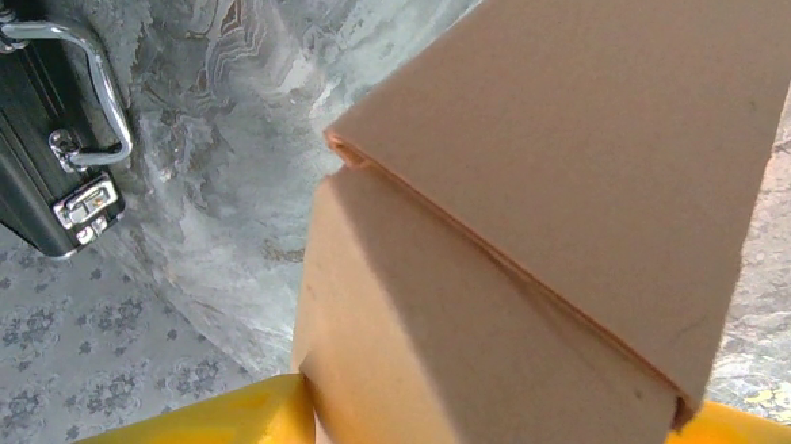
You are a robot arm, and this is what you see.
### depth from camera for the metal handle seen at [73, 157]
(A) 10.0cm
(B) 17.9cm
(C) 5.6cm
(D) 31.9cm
D

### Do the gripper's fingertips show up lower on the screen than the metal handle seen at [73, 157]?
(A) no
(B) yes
B

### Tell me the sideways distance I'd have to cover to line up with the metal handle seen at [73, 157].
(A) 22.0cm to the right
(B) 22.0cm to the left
B

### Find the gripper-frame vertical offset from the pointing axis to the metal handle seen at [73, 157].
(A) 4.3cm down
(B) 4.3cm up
A

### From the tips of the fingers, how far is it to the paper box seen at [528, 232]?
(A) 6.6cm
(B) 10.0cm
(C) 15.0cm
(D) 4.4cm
D

